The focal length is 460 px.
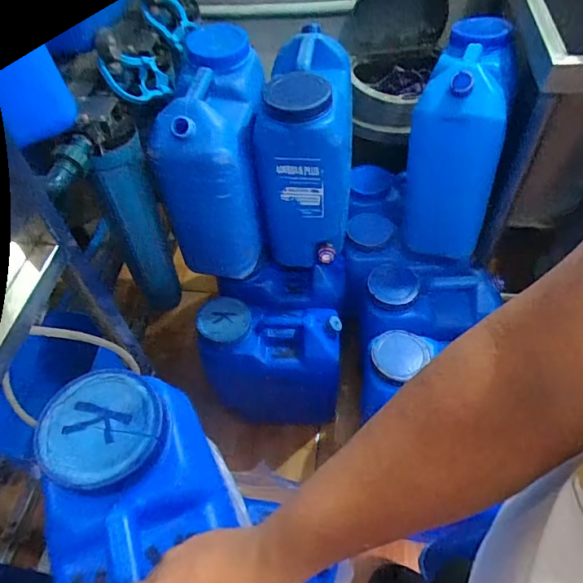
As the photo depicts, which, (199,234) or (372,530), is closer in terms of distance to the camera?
(372,530)

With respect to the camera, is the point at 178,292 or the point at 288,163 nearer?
the point at 288,163

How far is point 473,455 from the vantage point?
0.26m

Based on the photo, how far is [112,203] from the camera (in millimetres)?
942

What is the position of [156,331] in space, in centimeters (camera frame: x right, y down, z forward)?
(-43.0, 12.9, 146.5)

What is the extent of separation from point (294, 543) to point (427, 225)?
1002 mm

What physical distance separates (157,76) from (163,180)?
20.6 centimetres

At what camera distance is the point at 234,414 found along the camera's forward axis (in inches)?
50.71

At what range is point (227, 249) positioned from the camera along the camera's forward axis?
41.60 inches

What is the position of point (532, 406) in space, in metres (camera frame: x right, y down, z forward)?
(0.132, 0.063, 0.252)

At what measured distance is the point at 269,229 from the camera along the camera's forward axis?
3.299 feet

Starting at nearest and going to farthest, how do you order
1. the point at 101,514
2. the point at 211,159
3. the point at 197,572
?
the point at 197,572 < the point at 101,514 < the point at 211,159

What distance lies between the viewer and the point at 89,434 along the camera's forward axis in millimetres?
443

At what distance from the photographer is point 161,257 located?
1.09 m

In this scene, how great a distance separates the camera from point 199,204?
94.5 centimetres

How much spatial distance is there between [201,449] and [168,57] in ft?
2.75

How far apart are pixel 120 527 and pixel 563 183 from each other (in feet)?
3.33

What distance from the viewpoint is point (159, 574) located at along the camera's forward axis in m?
0.33

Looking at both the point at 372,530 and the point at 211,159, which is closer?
the point at 372,530

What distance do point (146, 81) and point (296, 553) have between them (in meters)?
0.92

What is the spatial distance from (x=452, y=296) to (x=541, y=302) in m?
0.85

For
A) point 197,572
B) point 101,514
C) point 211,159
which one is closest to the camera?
point 197,572

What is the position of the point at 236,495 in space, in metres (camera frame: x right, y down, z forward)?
(-0.078, 0.289, 0.649)
